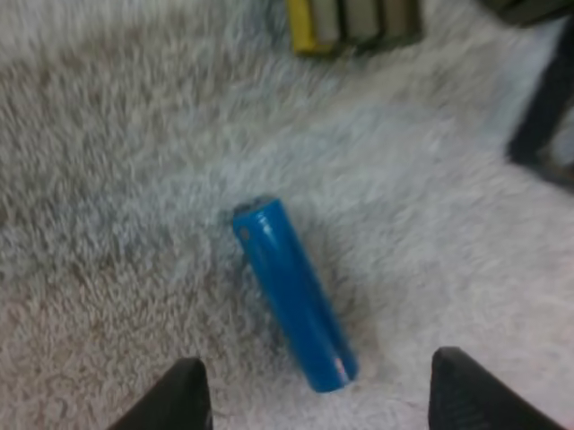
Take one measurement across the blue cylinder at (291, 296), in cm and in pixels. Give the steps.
Physical size ≈ 1.6 cm
Opposite edges: (271, 307), (319, 283)
Apparent size = √((319 - 271)² + (307 - 283)²) = 54 px
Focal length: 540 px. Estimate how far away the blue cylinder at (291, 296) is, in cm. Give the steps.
Distance = focal length · physical size / apparent size = 540 · 1.6 / 54 = 16.0 cm
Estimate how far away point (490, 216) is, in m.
0.187
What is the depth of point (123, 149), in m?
0.164
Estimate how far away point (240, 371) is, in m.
0.178
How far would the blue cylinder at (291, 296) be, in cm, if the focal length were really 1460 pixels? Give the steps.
Distance = focal length · physical size / apparent size = 1460 · 1.6 / 54 = 43.3 cm
